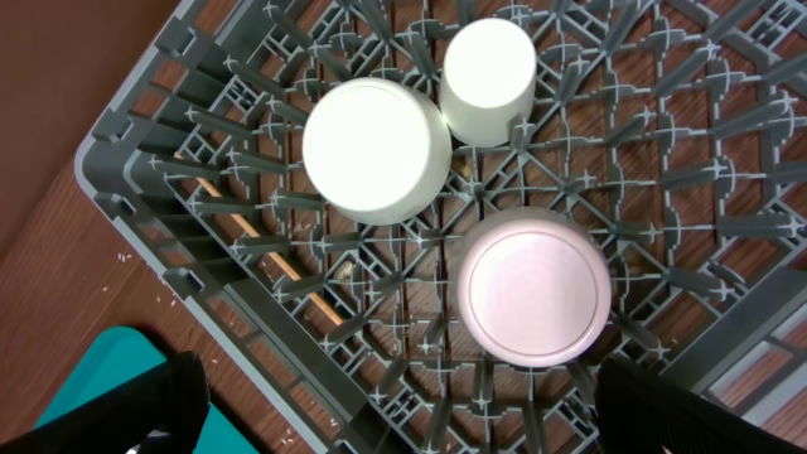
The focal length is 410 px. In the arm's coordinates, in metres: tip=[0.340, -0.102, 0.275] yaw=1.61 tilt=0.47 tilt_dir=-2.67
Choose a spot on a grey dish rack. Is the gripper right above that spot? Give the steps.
Grey dish rack: at (167, 128)
Spot straight below the gripper: (458, 273)
Gap right in the picture ≈ -0.289 m
Gap up in the picture ≈ 0.127 m
Picture right, in the arm's axes = (cos(yaw), sin(yaw)) = (cos(1.61), sin(1.61)) = (-0.039, 0.999)
Picture up, in the arm's axes = (-sin(yaw), cos(yaw)) = (-0.999, -0.039)
Move = gap right × picture right + gap up × picture up = -0.289 × (-0.039, 0.999) + 0.127 × (-0.999, -0.039) = (-0.116, -0.294) m
Goal = tip + move = (0.340, -0.102) + (-0.116, -0.294) = (0.224, -0.396) m
Length of the move = √((-0.116)² + (-0.294)²) = 0.316 m
Lined up (within 0.02 m)? 0.316 ≥ 0.02, so no
